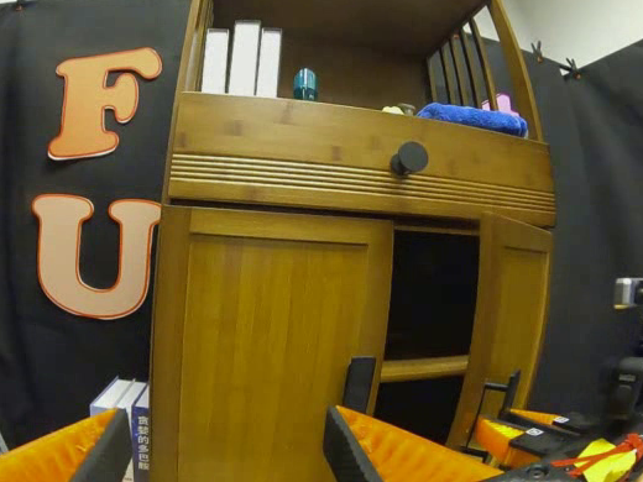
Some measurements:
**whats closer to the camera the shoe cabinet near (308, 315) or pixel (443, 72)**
The shoe cabinet near (308, 315).

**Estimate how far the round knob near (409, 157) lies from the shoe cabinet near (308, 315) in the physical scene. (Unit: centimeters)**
Approx. 24.5 cm.

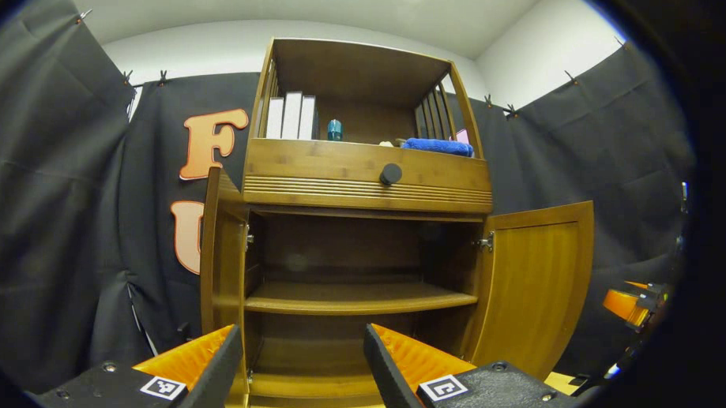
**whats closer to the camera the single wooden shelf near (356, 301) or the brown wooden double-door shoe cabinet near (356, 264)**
The single wooden shelf.

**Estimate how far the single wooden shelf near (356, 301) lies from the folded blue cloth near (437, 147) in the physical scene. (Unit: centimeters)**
Approx. 45.5 cm.

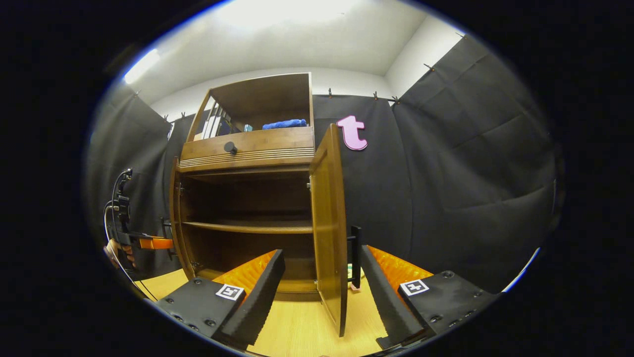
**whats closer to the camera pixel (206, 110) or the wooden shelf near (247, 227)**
The wooden shelf near (247, 227).

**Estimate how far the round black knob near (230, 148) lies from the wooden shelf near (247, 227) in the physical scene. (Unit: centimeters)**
Approx. 32.4 cm.

